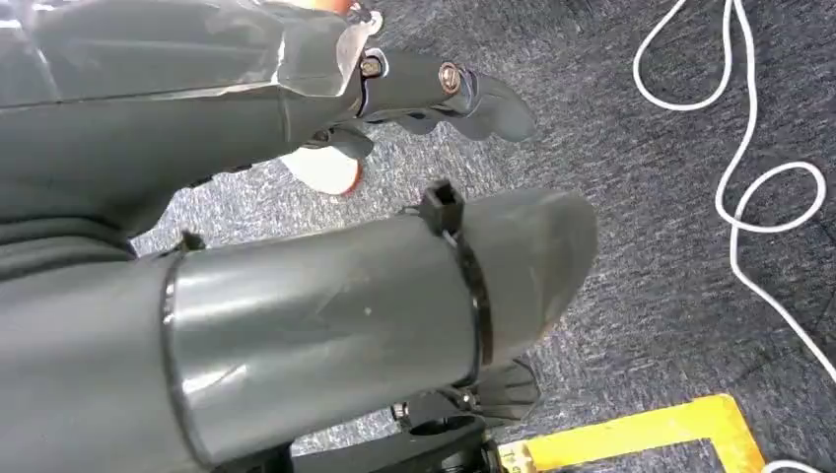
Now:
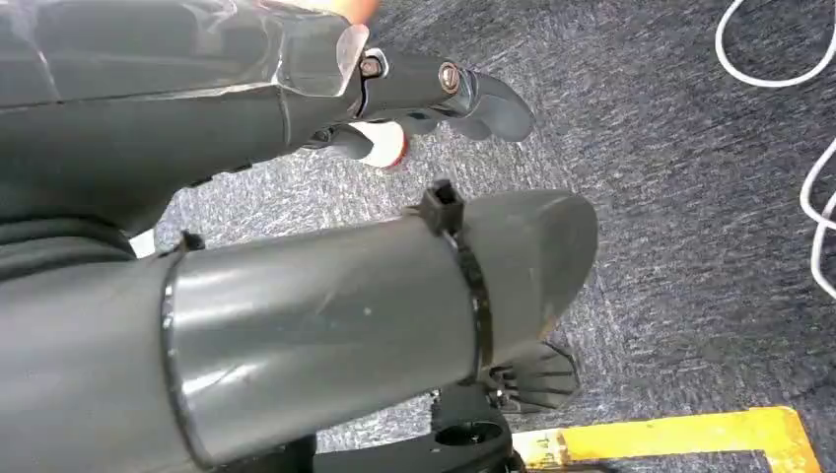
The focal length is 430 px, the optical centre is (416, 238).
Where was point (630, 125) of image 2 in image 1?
[568, 146]
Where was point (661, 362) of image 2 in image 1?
[612, 363]
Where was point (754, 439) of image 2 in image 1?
[701, 428]
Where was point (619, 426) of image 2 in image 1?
[580, 431]
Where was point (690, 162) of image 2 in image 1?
[622, 177]
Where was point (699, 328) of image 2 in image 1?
[643, 328]
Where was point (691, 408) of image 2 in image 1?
[643, 405]
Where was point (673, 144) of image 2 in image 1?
[607, 161]
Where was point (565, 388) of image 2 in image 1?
[527, 398]
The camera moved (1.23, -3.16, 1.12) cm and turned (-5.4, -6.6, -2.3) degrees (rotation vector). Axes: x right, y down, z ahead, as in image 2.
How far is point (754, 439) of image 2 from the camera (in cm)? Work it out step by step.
In image 1: (701, 428)
Lens distortion: small
With the camera's turn undone = (701, 428) rotated by (5.4, 6.6, 2.3) degrees = (757, 408)
Disparity in y = 408 - 439 = -31 px
Pixels from centre = 408 - 238 = 170 px
Depth = (focal length * move down - pixels from centre * move ahead) / disparity = (430 * (-3.16) - 170 * 1.12) / (-31) = (-1358.8 - 190.4) / (-31) = -1549.2 / (-31) = 50.0 cm
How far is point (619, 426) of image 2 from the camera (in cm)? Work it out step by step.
In image 1: (580, 431)
Lens distortion: small
With the camera's turn undone = (580, 431) rotated by (5.4, 6.6, 2.3) degrees = (625, 400)
Disparity in y = 400 - 426 = -26 px
Pixels from centre = 400 - 238 = 162 px
Depth = (focal length * move down - pixels from centre * move ahead) / disparity = (430 * (-3.16) - 162 * 1.12) / (-26) = (-1358.8 - 181.44) / (-26) = -1540.24 / (-26) = 59.2 cm
